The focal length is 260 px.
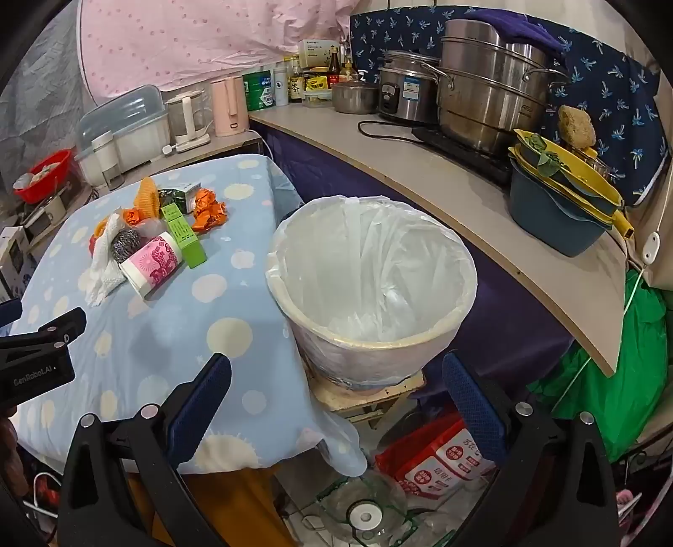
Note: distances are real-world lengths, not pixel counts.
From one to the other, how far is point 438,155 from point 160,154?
941mm

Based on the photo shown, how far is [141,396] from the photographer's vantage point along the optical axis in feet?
0.657

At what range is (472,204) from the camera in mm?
390

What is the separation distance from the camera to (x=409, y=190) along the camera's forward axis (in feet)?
1.337

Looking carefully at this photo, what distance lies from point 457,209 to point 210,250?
386mm

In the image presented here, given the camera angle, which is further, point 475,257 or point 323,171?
point 323,171

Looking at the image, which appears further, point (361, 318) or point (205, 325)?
point (361, 318)

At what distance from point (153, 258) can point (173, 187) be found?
0.201m

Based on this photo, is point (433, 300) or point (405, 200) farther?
point (405, 200)

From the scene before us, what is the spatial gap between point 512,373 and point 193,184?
756mm

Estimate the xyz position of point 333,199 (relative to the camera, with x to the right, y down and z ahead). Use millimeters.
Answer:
(-7, -122, 371)

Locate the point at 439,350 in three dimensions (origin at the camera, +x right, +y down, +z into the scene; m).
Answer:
(0.116, 0.077, 0.276)

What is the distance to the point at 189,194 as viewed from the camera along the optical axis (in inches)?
15.23

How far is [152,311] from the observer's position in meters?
0.274

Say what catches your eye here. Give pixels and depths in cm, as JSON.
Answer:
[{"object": "counter", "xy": [441, 185], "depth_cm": 42.7}, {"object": "rice cooker", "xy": [403, 93], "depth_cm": 62.5}]

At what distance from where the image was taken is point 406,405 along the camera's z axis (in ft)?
2.967

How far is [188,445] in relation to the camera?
6.4 cm

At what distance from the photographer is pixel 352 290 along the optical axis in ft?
1.618
